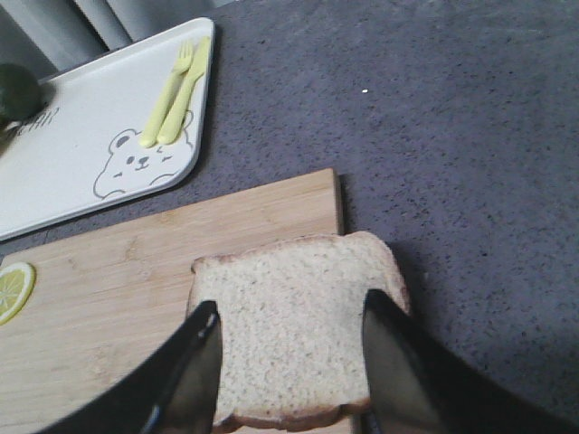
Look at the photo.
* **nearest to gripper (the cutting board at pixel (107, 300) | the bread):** the bread
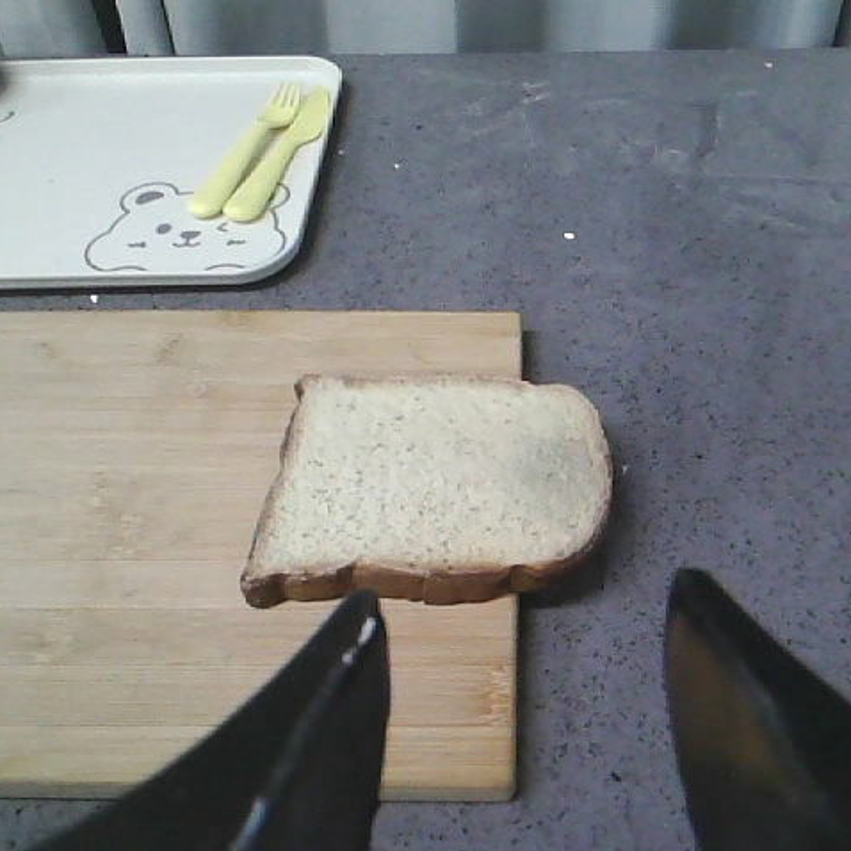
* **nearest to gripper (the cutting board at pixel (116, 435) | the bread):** the bread
